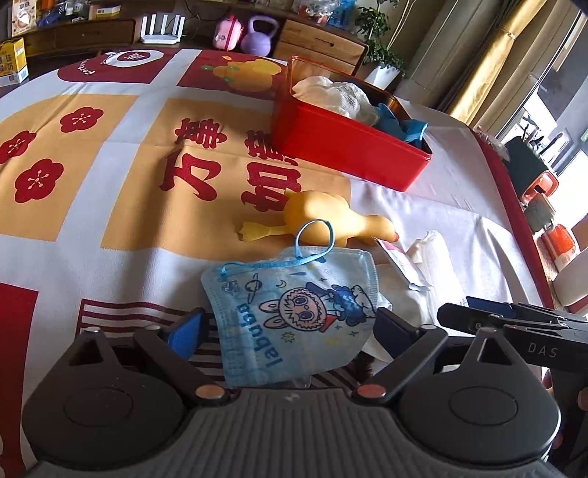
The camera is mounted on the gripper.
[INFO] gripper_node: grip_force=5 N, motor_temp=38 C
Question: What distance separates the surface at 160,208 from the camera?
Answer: 18.3 cm

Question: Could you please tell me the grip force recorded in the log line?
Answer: 5 N

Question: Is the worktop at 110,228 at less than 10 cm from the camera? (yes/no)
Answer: no

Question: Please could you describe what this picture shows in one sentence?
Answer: A black two-fingered gripper reaches over a table with a red and tan patterned cloth, where a blue cartoon item, a yellow rubber toy and a red open container are lying.

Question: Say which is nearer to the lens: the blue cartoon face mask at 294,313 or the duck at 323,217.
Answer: the blue cartoon face mask

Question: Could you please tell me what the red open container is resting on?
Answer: It is resting on a table covered with a patterned tablecloth.

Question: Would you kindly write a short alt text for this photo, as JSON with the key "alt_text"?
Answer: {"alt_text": "A black gripper near a blue cartoon-printed pouch-like item on a table with a festive cloth"}

